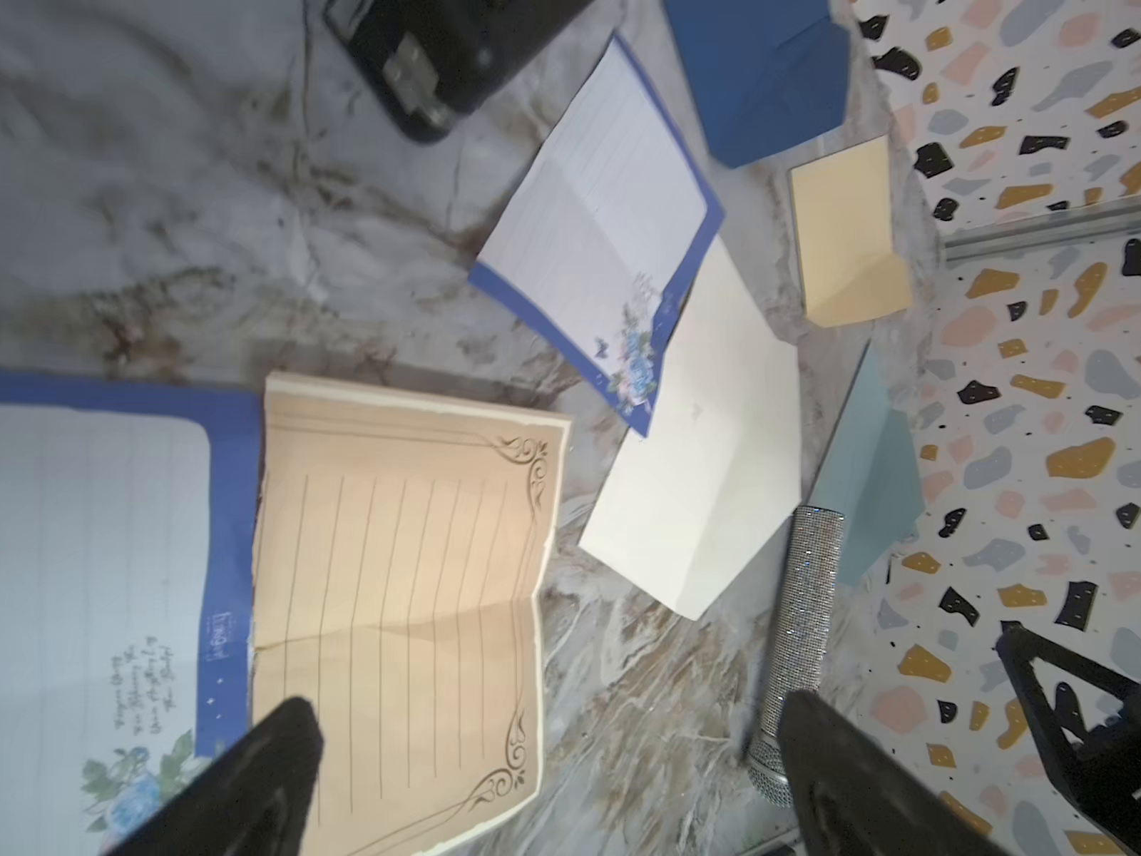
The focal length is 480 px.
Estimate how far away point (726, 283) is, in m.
0.336
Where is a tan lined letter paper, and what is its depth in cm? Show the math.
Location: (407, 593)
Endpoints: (254, 610), (539, 633)
Size in pixels = sqrt((539 - 254)^2 + (633 - 610)^2) = 286 px
Real size: about 13.4 cm
Depth = focal length * real size / size in pixels = 480 * 13.4 / 286 = 22.5 cm
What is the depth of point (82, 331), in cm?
13.7
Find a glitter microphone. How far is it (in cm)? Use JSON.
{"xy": [804, 614], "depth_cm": 40.5}
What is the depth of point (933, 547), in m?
0.637
